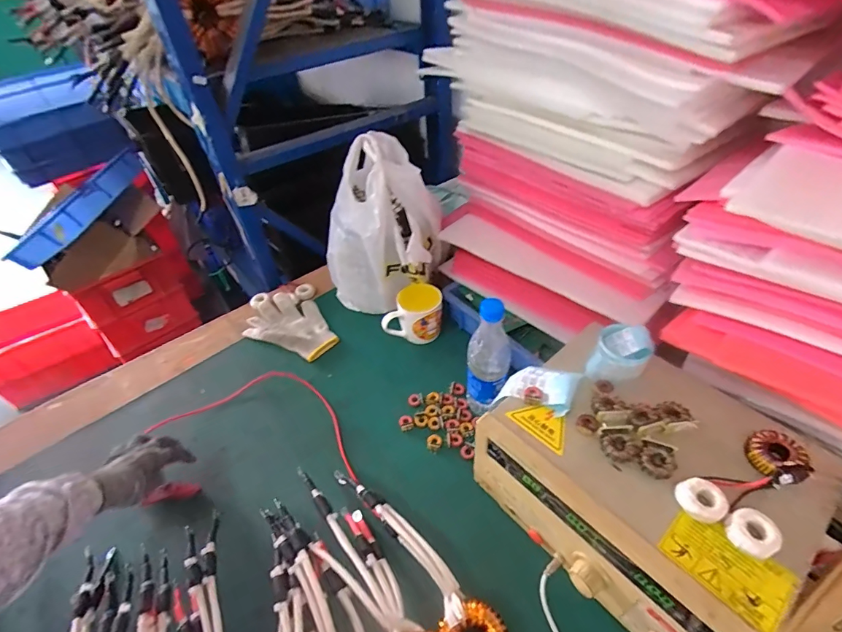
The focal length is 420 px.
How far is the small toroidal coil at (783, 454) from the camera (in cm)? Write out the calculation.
Endpoints: (746, 458), (810, 458)
True span ≈ 6.9 cm
Span in the image = 810 - 746 = 64 px
Depth = focal length × true span / span in the image = 420 × 6.9 / 64 = 45.3 cm
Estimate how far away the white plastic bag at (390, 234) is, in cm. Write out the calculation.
Endpoints: (382, 131), (381, 314)
True span ≈ 36.0 cm
Span in the image = √((382 - 381)² + (314 - 131)²) = 183 px
Depth = focal length × true span / span in the image = 420 × 36.0 / 183 = 82.6 cm
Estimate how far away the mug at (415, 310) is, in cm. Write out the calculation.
Endpoints: (415, 282), (415, 344)
True span ≈ 12.1 cm
Span in the image = 344 - 282 = 62 px
Depth = focal length × true span / span in the image = 420 × 12.1 / 62 = 82.0 cm
